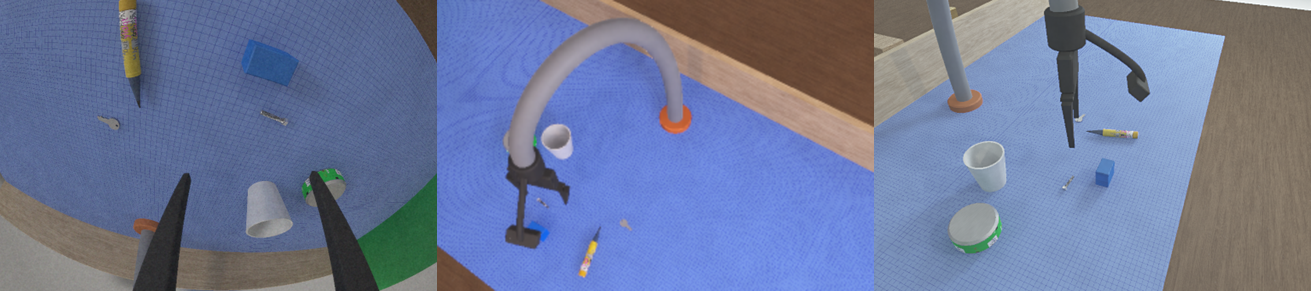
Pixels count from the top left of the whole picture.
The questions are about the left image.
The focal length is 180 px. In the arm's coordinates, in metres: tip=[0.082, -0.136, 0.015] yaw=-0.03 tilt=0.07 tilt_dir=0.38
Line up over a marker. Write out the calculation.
Marker: pixel (129, 44)
Where the gripper would land: (240, 106)
Offset right in the image ≈ -0.110 m
Offset up in the image ≈ 0.090 m
Image right, in the arm's axes = (cos(yaw), sin(yaw)) = (cos(-0.03), sin(-0.03)) = (1.000, -0.030)
Image up, in the arm's axes = (-sin(yaw), cos(yaw)) = (0.030, 1.000)
Move = offset right · image right + offset up · image up = -0.110 · (1.000, -0.030) + 0.090 · (0.030, 1.000) = (-0.107, 0.093) m
Goal = tip + move = (0.082, -0.136) + (-0.107, 0.093) = (-0.025, -0.043) m
Distance to move = √((-0.107)² + 0.093²) = 0.142 m
Lined up already (within 0.02 m)? 0.142 ≥ 0.02, so no
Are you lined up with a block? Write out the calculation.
Block: pixel (268, 62)
Where the gripper would land: (240, 106)
Offset right in the image ≈ 0.021 m
Offset up in the image ≈ 0.065 m
Image right, in the arm's axes = (cos(yaw), sin(yaw)) = (cos(-0.03), sin(-0.03)) = (1.000, -0.030)
Image up, in the arm's axes = (-sin(yaw), cos(yaw)) = (0.030, 1.000)
Move = offset right · image right + offset up · image up = 0.021 · (1.000, -0.030) + 0.065 · (0.030, 1.000) = (0.023, 0.064) m
Goal = tip + move = (0.082, -0.136) + (0.023, 0.064) = (0.105, -0.072) m
Distance to move = √(0.023² + 0.064²) = 0.068 m
Lined up (within 0.02 m)? 0.068 ≥ 0.02, so no
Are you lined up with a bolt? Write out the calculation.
Bolt: pixel (274, 117)
Where the gripper would land: (240, 106)
Offset right in the image ≈ 0.042 m
Offset up in the image ≈ -0.012 m
Image right, in the arm's axes = (cos(yaw), sin(yaw)) = (cos(-0.03), sin(-0.03)) = (1.000, -0.030)
Image up, in the arm's axes = (-sin(yaw), cos(yaw)) = (0.030, 1.000)
Move = offset right · image right + offset up · image up = 0.042 · (1.000, -0.030) + (-0.012) · (0.030, 1.000) = (0.042, -0.013) m
Goal = tip + move = (0.082, -0.136) + (0.042, -0.013) = (0.124, -0.149) m
Distance to move = √(0.042² + (-0.013)²) = 0.044 m
Lined up (within 0.02 m)? 0.044 ≥ 0.02, so no
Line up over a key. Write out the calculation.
Key: pixel (110, 122)
Where the gripper would land: (240, 106)
Offset right in the image ≈ -0.177 m
Offset up in the image ≈ -0.005 m
Image right, in the arm's axes = (cos(yaw), sin(yaw)) = (cos(-0.03), sin(-0.03)) = (1.000, -0.030)
Image up, in the arm's axes = (-sin(yaw), cos(yaw)) = (0.030, 1.000)
Move = offset right · image right + offset up · image up = -0.177 · (1.000, -0.030) + (-0.005) · (0.030, 1.000) = (-0.177, 0.000) m
Goal = tip + move = (0.082, -0.136) + (-0.177, 0.000) = (-0.095, -0.136) m
Distance to move = √((-0.177)² + 0.000²) = 0.177 m
Lined up already (within 0.02 m)? 0.177 ≥ 0.02, so no
